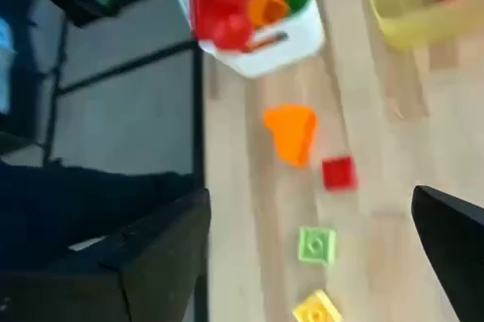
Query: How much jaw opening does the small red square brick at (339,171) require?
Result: 0.031 m.
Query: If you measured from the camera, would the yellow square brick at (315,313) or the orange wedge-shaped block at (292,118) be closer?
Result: The yellow square brick.
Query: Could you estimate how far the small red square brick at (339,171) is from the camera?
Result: 0.324 m.
